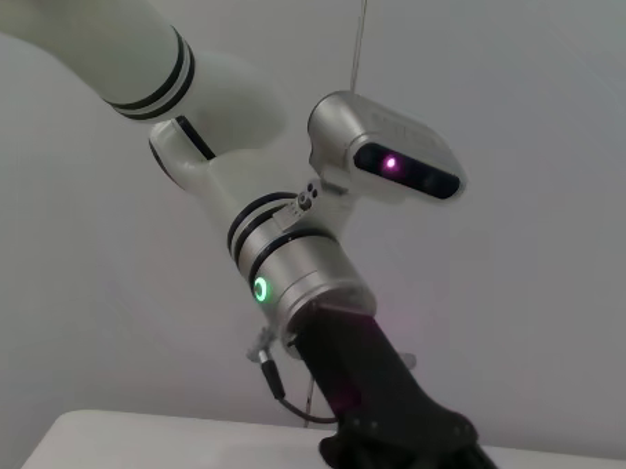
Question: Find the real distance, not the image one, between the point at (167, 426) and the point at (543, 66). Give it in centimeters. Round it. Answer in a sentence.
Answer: Measured in 3D, the distance from the point at (167, 426) to the point at (543, 66) is 45 centimeters.

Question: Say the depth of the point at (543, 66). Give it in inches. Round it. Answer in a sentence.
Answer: From the lens, the point at (543, 66) is about 29 inches away.

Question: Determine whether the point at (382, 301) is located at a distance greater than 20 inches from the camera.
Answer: Yes.

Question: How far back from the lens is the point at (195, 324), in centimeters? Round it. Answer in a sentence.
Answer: Along the camera's viewing axis, the point at (195, 324) is 74 centimeters out.

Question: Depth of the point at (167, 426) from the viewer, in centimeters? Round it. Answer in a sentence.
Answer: Seen from the camera, the point at (167, 426) lies at a depth of 70 centimeters.

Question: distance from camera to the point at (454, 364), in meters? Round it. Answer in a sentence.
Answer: In camera coordinates, the point at (454, 364) has a depth of 0.76 meters.

